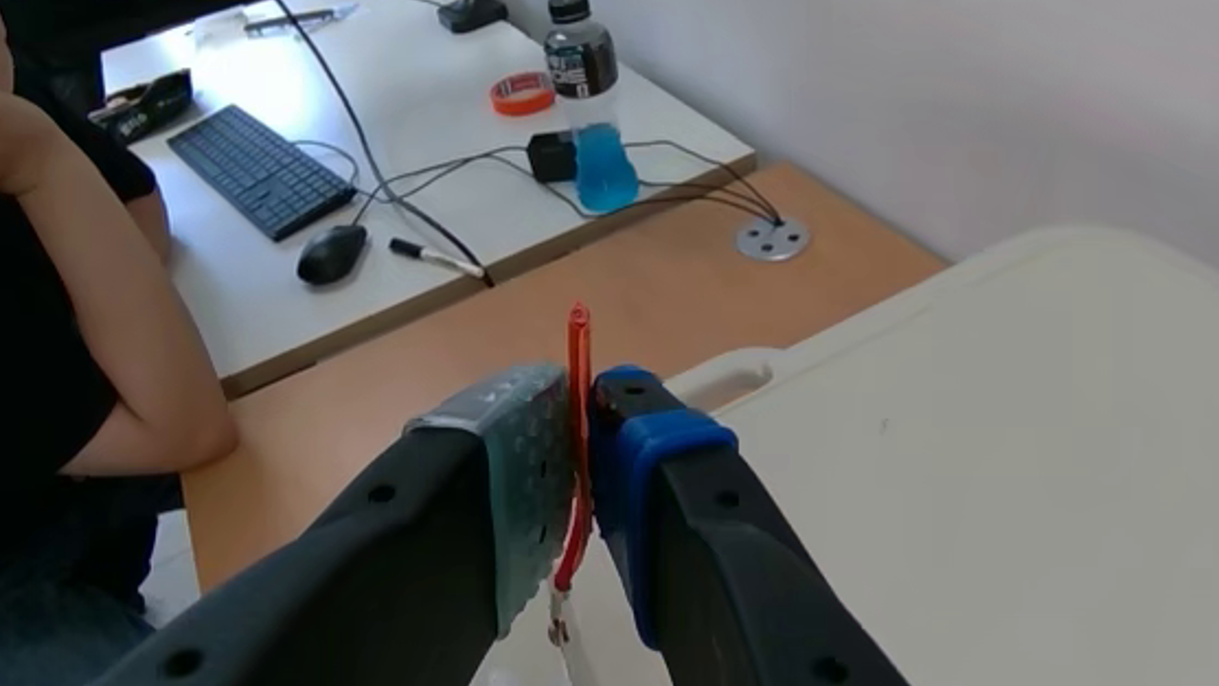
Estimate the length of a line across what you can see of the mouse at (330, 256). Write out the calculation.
Real size ≈ 8.7 cm
Opposite edges: (306, 281), (360, 226)
Apparent size = √((360 - 306)² + (281 - 226)²) = 77 px
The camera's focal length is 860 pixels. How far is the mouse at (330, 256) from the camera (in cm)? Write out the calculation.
Distance = focal length × real size / apparent size = 860 × 8.7 / 77 = 97.2 cm
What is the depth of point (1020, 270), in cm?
45.4
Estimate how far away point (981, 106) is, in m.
0.694
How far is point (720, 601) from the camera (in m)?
0.077
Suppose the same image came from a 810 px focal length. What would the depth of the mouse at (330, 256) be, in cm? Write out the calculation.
Distance = focal length × real size / apparent size = 810 × 8.7 / 77 = 91.5 cm
